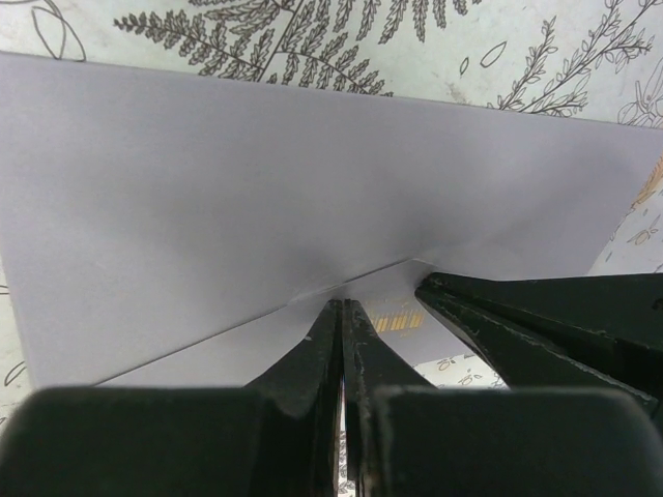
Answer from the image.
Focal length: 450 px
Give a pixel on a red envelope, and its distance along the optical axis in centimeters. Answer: not in frame
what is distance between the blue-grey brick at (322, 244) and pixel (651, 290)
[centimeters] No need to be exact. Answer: no blue-grey brick in view
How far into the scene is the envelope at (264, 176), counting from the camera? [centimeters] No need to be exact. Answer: 11
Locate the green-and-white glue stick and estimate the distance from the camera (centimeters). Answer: can't see any green-and-white glue stick
